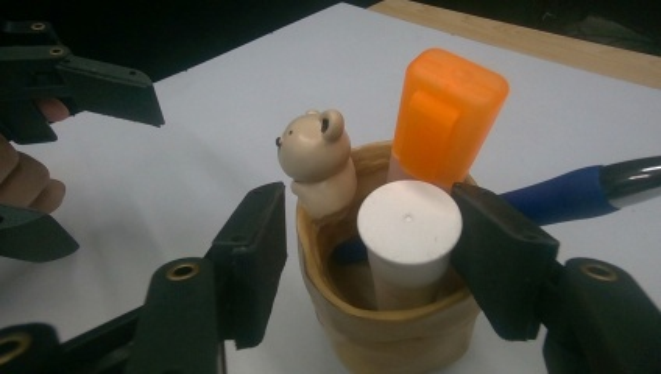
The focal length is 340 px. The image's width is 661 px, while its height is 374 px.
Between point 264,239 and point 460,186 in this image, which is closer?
point 264,239

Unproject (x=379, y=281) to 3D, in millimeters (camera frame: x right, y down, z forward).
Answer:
(12, 24, 86)

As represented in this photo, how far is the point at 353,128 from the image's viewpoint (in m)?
0.286

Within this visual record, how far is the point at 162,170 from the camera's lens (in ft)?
0.917

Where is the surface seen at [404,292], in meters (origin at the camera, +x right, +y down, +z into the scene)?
(0.018, 0.026, 0.083)

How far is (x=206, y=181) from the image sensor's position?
26.3cm

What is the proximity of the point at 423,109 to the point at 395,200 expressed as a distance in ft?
0.093

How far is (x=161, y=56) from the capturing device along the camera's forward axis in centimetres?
73.0

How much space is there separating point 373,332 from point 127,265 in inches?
7.55

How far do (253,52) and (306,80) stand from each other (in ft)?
0.370

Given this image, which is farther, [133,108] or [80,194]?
[80,194]

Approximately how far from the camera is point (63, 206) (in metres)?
0.264

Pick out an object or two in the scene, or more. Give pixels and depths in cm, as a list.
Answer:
- orange marker (445,117): 9.0 cm
- pen pot (390,334): 8.8 cm
- white stick (406,232): 7.6 cm
- blue pen (568,195): 7.7 cm

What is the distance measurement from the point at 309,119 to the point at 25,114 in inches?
5.79

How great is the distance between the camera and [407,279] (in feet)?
0.253

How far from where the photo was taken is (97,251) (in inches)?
8.95

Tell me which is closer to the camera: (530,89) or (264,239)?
(264,239)

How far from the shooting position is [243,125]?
31.1 cm
